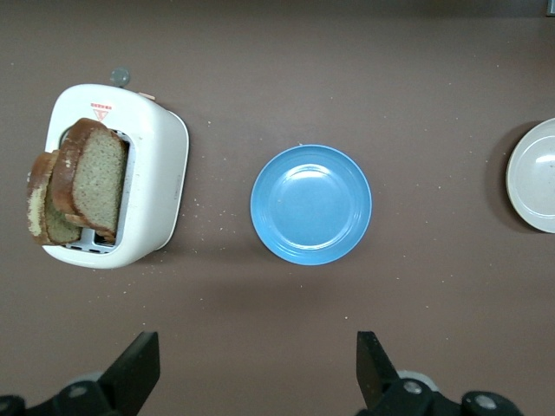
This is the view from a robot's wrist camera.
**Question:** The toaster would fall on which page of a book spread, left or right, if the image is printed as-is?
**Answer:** Left.

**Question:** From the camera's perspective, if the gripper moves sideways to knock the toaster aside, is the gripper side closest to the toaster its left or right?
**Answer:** Left.

